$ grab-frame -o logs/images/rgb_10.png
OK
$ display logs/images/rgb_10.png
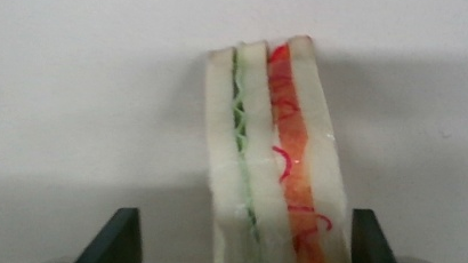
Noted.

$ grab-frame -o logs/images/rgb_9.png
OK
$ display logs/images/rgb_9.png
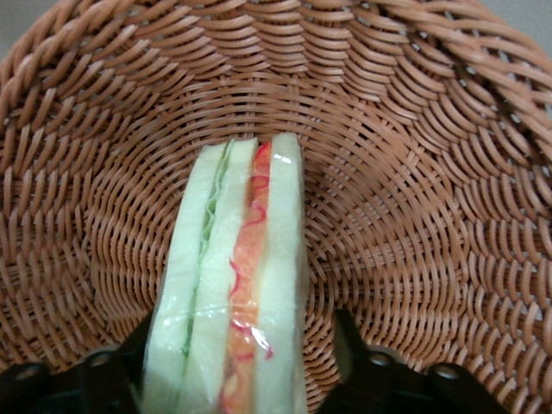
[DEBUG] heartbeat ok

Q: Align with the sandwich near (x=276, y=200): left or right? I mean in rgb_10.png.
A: Right.
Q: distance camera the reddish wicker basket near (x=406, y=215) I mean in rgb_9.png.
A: Around 16.3 cm.
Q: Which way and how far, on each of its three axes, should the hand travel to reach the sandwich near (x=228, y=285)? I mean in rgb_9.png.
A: Left by 0.4 cm, up by 3.7 cm and back by 4.8 cm.
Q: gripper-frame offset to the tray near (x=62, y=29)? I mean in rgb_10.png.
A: Left by 8.7 cm, up by 6.9 cm and forward by 4.8 cm.
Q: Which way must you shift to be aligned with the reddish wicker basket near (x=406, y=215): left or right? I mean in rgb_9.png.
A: Right.
